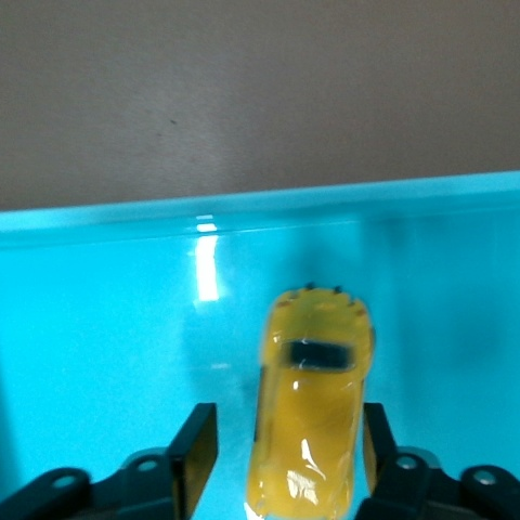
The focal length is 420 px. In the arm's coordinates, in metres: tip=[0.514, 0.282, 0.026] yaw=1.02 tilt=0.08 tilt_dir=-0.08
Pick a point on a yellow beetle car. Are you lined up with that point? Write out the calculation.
Yellow beetle car: at (309, 416)
Spot straight below the gripper: (288, 423)
Offset right in the picture ≈ 0.008 m
Offset up in the picture ≈ 0.008 m
Picture right, in the arm's axes = (cos(yaw), sin(yaw)) = (cos(1.02), sin(1.02)) = (0.523, 0.852)
Picture up, in the arm's axes = (-sin(yaw), cos(yaw)) = (-0.852, 0.523)
Move = offset right × picture right + offset up × picture up = 0.008 × (0.523, 0.852) + 0.008 × (-0.852, 0.523) = (-0.003, 0.011) m
Goal = tip + move = (0.514, 0.282) + (-0.003, 0.011) = (0.511, 0.293) m
Distance to move = √((-0.003)² + 0.011²) = 0.011 m
Lined up (within 0.02 m)? 0.011 < 0.02, so yes
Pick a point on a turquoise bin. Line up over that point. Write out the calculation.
Turquoise bin: at (94, 326)
Spot straight below the gripper: (288, 423)
Offset right in the picture ≈ -0.087 m
Offset up in the picture ≈ 0.032 m
Picture right, in the arm's axes = (cos(yaw), sin(yaw)) = (cos(1.02), sin(1.02)) = (0.523, 0.852)
Picture up, in the arm's axes = (-sin(yaw), cos(yaw)) = (-0.852, 0.523)
Move = offset right × picture right + offset up × picture up = -0.087 × (0.523, 0.852) + 0.032 × (-0.852, 0.523) = (-0.073, -0.057) m
Goal = tip + move = (0.514, 0.282) + (-0.073, -0.057) = (0.441, 0.225) m
Distance to move = √((-0.073)² + (-0.057)²) = 0.093 m
Lined up before the move (within 0.02 m)? 0.093 ≥ 0.02, so no
